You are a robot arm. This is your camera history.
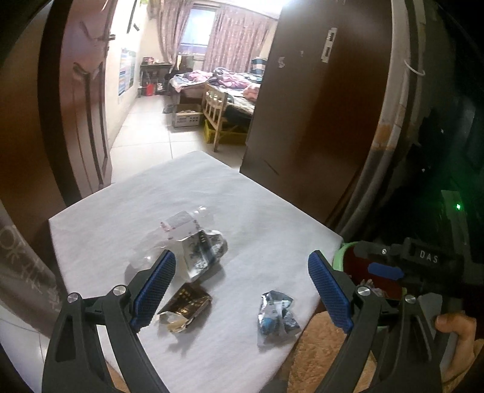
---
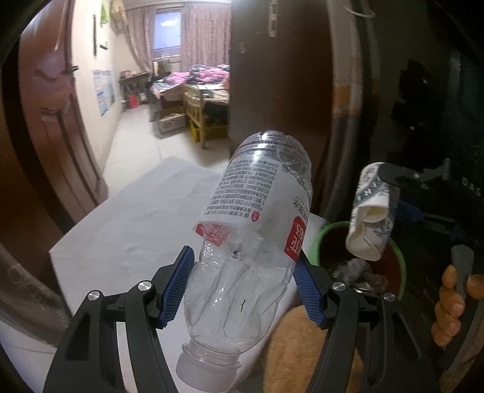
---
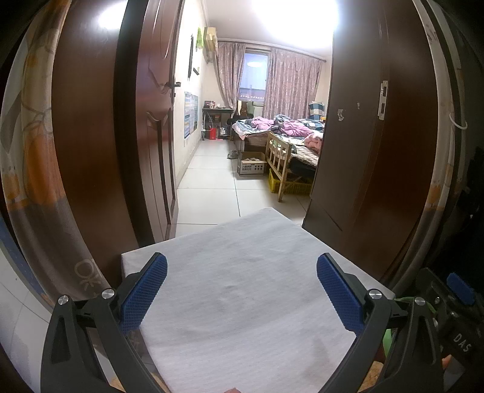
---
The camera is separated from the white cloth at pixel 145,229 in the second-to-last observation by thirty-eight centimetres.
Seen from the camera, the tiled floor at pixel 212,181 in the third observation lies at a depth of one hundred ninety-three centimetres.
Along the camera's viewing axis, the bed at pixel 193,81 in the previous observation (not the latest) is one hundred eighty-four centimetres out.
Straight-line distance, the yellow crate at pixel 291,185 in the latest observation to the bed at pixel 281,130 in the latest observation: ninety-eight centimetres.
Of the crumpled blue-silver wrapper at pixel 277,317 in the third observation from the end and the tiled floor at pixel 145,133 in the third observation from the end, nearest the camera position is the crumpled blue-silver wrapper.
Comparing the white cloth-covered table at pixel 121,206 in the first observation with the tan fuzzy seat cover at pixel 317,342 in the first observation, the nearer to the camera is the tan fuzzy seat cover.
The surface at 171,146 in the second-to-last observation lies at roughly one hundred sixty centimetres from the camera.
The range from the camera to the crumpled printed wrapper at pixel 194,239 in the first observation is twenty-eight centimetres.
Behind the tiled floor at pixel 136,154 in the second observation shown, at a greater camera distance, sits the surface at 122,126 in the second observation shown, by sixty-seven centimetres.
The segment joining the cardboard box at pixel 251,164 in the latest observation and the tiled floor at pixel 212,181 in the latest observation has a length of forty-nine centimetres.
